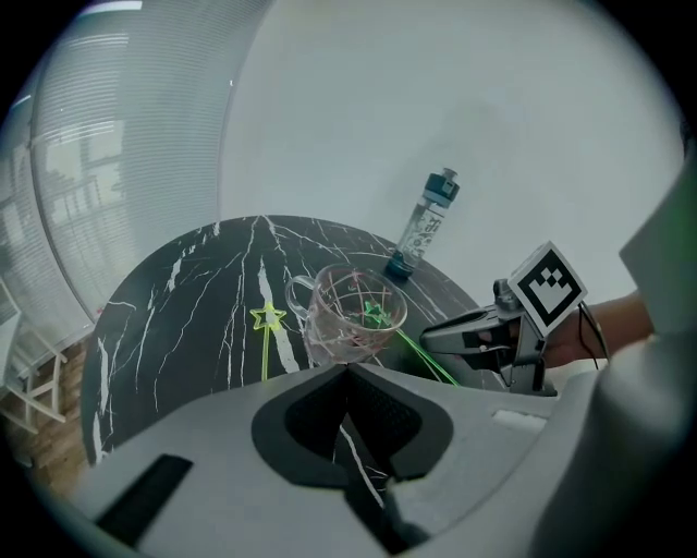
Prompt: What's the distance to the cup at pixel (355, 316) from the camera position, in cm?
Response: around 22 cm

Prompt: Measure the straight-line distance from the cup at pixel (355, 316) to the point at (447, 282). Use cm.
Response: around 41 cm

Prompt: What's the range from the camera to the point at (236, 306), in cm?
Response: around 19 cm

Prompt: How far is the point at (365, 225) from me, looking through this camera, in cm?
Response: around 70 cm

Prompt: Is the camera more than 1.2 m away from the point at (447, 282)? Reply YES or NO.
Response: NO

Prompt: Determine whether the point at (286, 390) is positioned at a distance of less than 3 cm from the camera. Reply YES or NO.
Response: NO

